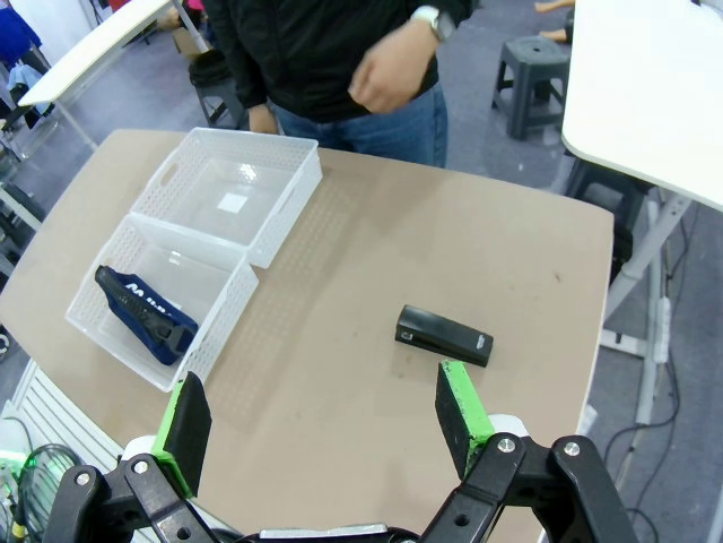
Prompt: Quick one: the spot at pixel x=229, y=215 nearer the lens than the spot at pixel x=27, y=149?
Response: Yes.

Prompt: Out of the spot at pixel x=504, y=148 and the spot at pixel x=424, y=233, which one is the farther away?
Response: spot at pixel x=504, y=148

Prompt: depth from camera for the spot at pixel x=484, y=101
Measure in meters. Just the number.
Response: 1.98

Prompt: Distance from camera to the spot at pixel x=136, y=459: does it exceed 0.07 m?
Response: Yes.

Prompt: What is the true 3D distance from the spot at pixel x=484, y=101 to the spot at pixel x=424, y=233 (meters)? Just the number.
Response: 1.75

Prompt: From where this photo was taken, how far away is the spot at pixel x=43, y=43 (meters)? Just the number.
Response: 2.72

